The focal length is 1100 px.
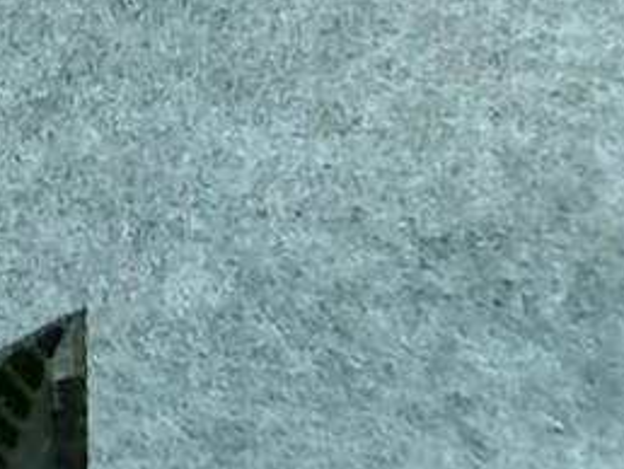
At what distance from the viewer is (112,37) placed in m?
0.20

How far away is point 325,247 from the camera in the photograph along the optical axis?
178mm

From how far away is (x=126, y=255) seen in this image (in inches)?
7.24

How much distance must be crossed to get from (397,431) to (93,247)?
0.193 feet

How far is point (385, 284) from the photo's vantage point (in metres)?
0.17

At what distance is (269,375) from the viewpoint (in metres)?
0.17

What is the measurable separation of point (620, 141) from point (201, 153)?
6.5 cm

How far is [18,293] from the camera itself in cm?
18.6

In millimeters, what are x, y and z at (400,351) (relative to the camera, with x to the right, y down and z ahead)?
(13, 17, 170)

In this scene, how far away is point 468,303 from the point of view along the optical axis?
0.561ft

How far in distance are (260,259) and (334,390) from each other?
2.4 cm

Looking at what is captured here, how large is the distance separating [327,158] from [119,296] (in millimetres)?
41

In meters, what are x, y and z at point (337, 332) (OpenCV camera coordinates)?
(0.004, 0.015, 0.173)

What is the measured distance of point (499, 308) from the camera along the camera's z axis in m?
0.17

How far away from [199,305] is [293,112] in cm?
3.7

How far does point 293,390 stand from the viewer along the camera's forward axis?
17.1 cm

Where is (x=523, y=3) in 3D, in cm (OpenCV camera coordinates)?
(3.4, -3.8, 18.6)
